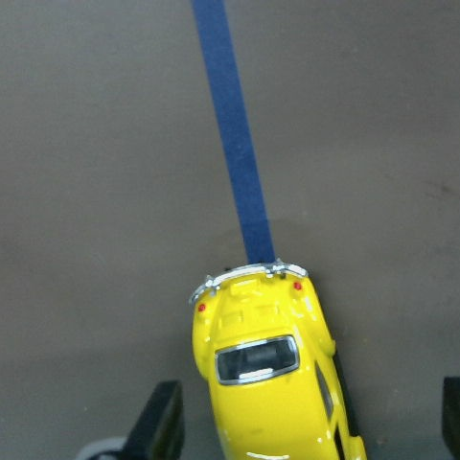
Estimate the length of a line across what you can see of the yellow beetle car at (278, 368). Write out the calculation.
Physical size ≈ 4.4 cm
Opposite edges: (209, 389), (334, 353)
Size in pixels = √((334 − 209)² + (389 − 353)²) = 130 px
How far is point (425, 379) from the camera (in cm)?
16.9
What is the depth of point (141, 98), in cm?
14.9
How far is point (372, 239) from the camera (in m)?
0.157
